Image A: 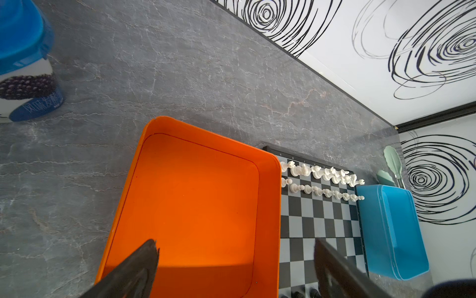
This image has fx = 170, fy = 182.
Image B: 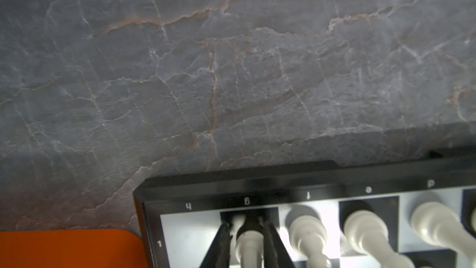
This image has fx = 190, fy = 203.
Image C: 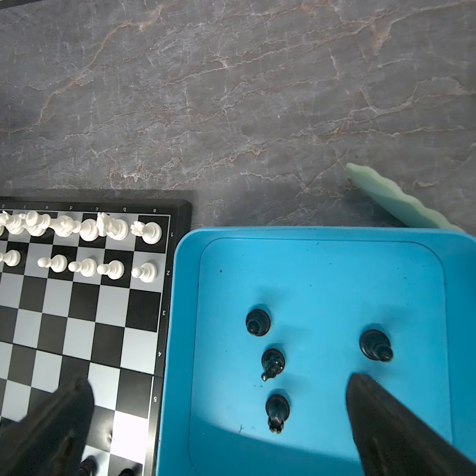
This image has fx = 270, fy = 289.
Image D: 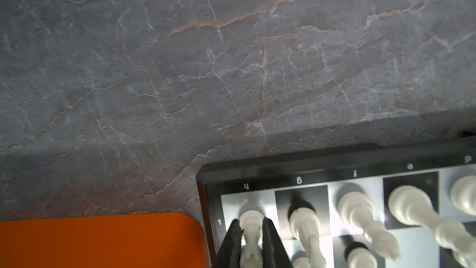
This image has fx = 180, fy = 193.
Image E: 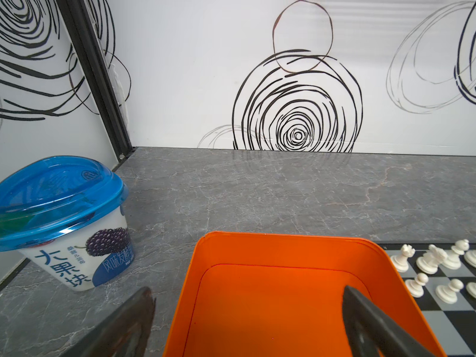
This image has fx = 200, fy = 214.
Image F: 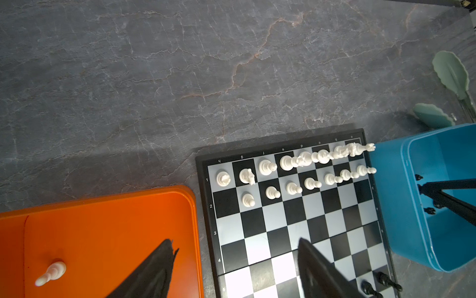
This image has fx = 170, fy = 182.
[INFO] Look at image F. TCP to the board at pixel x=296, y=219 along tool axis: 0.11 m
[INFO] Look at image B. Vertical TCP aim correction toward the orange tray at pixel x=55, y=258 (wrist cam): Down
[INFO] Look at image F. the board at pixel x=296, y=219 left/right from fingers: Right: 0.09 m
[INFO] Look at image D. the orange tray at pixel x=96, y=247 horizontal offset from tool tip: Left: 0.09 m
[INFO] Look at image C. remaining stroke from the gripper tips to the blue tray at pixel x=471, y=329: 0.05 m
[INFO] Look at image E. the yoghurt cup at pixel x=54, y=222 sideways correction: Left: 0.15 m
